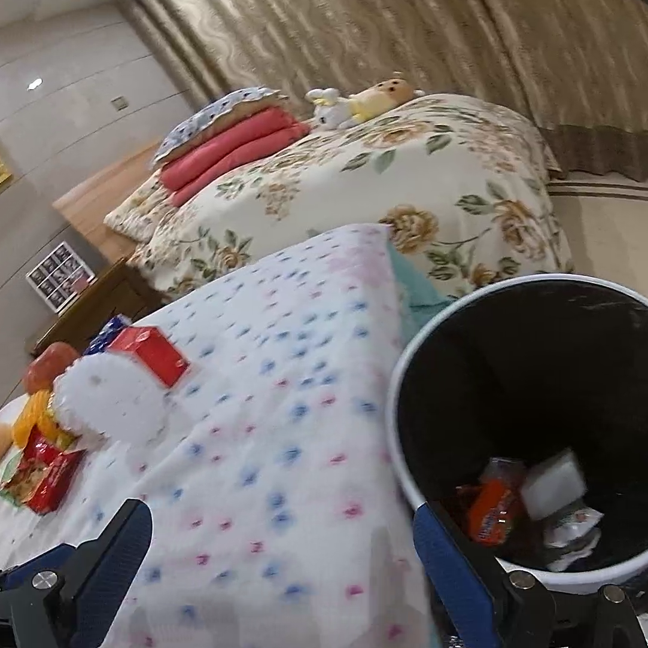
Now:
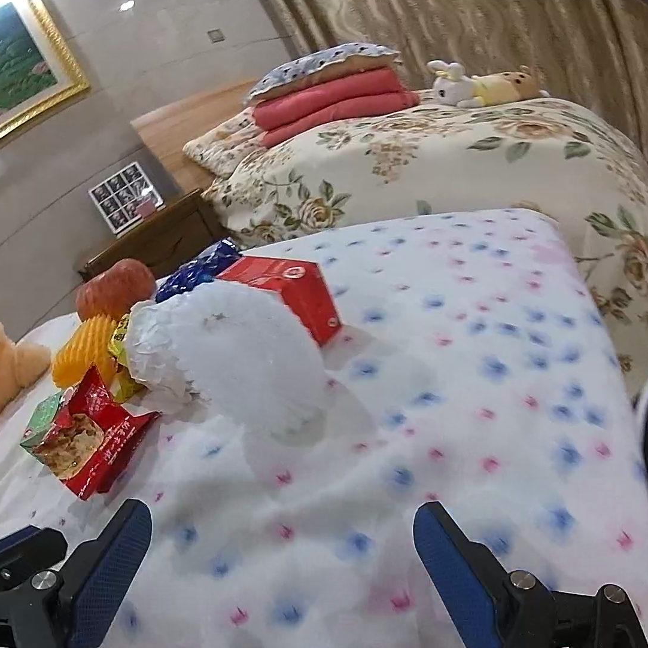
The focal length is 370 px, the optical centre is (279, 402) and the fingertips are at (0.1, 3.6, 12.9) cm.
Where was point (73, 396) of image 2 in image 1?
[25, 447]
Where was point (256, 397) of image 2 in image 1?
[130, 424]
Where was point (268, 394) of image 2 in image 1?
[136, 421]
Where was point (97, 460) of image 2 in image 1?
[44, 485]
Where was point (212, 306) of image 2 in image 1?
[91, 372]
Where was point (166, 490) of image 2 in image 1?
[87, 495]
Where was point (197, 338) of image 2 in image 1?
[88, 395]
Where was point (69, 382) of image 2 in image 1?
[24, 442]
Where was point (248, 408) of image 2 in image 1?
[128, 432]
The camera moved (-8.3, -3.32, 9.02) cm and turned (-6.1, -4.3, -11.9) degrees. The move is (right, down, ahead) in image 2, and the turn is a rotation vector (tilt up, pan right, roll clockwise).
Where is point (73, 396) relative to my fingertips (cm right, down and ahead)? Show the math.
Match in image 1: (25, 447)
Lens distortion: too large to triangulate
Depth ≈ 21.1 cm
Right of the camera ≈ -13.2 cm
Down from the camera ≈ -0.4 cm
From the fingertips = (right, down, depth) - fingertips = (-13.2, -0.4, 21.1) - (0.1, 3.6, 12.9) = (-13.3, -4.0, 8.2) cm
Between the fingers? no
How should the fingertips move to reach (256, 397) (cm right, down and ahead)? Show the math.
Match in image 1: (130, 424)
Lens distortion: too large to triangulate
Depth ≈ 16.9 cm
Right of the camera = (x - centre x) · depth / focal length = (256 - 279) · 16.9 / 370 = -1.1 cm
Down from the camera = (y - centre y) · depth / focal length = (397 - 402) · 16.9 / 370 = -0.2 cm
From the fingertips = (right, down, depth) - fingertips = (-1.1, -0.2, 16.9) - (0.1, 3.6, 12.9) = (-1.2, -3.8, 4.0) cm
Between the fingers? no
